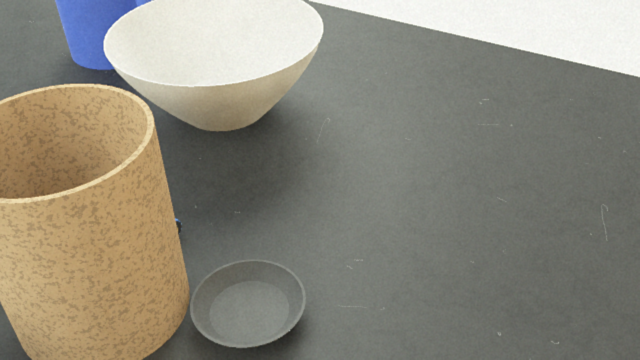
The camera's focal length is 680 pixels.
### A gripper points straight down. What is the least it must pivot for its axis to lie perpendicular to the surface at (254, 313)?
roughly 0°

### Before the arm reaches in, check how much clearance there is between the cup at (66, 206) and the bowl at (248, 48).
roughly 85 mm

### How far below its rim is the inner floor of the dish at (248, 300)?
roughly 8 mm

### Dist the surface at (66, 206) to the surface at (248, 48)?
roughly 324 mm

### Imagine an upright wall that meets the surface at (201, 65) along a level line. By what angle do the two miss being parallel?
roughly 41°

